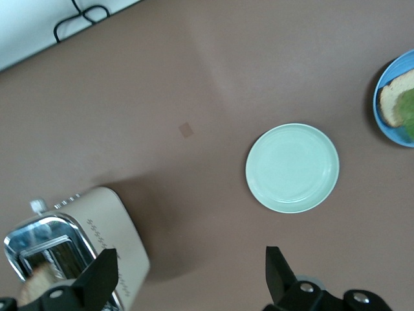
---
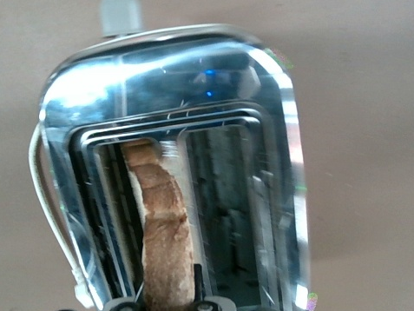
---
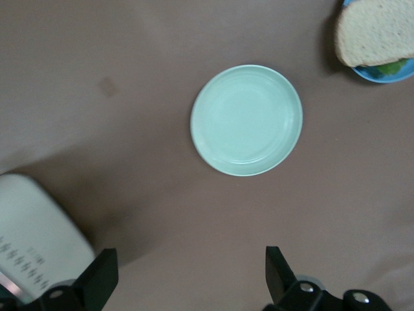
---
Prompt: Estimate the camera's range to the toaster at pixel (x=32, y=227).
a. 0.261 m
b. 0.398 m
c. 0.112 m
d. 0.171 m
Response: b.

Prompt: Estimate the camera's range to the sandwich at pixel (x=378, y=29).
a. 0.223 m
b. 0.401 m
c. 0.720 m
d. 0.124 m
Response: b.

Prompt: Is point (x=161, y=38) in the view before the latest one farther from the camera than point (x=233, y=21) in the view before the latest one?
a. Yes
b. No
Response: b.

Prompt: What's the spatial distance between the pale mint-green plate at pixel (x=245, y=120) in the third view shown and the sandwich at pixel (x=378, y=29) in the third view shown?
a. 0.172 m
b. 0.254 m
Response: b.

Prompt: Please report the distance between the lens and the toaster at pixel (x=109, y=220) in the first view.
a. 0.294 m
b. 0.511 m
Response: b.

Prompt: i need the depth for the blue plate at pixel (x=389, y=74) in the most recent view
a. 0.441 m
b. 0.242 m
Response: a.

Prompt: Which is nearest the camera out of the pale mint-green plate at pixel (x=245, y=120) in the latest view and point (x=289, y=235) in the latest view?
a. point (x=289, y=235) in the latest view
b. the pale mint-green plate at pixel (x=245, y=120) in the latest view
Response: b.

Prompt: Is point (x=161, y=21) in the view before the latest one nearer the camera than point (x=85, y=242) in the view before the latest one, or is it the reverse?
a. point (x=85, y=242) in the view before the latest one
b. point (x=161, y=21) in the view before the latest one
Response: a.

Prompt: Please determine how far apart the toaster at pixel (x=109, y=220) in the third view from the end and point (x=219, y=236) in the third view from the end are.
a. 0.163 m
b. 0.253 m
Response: b.

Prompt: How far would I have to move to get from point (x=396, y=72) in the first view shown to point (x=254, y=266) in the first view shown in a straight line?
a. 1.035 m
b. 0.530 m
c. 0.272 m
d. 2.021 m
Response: b.

